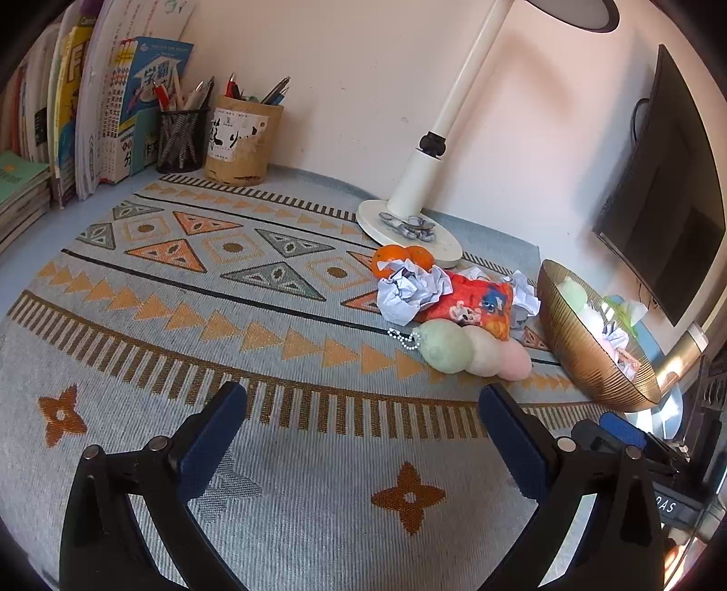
How far is the spot at [253, 250] from the spot at [468, 293] (metres)? 0.199 m
Verify: the spot at [468, 293] has smaller depth from the camera than the spot at [271, 207]. yep
How far is the spot at [480, 424] from me, looking through this camera (metres)? 0.180 m
What depth would a depth sensor at the camera report for the spot at [300, 361] (metres)? 0.173 m
What's the camera depth reading for the spot at [400, 287] (metres)? 0.210 m
